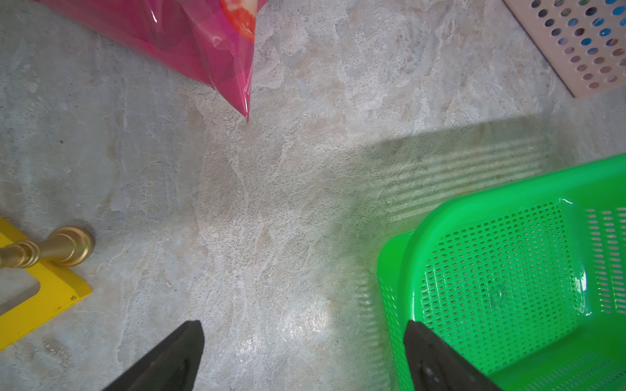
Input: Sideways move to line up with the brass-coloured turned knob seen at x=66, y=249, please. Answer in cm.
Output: Looks like 18.0 cm to the left.
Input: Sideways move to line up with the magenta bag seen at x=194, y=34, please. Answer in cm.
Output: Looks like 6.6 cm to the left.
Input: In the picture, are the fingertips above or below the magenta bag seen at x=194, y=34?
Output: The fingertips appear below the magenta bag seen at x=194, y=34 in the picture.
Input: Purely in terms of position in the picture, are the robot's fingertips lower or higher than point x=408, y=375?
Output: In the picture, the robot's fingertips appear higher than point x=408, y=375.
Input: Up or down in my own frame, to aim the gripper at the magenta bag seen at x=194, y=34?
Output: The gripper should go up.
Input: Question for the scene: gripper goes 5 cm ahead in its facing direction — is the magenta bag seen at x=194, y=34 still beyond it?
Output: Yes
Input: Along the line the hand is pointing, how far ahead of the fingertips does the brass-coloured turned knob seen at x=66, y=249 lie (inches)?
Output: It's 2.7 in.
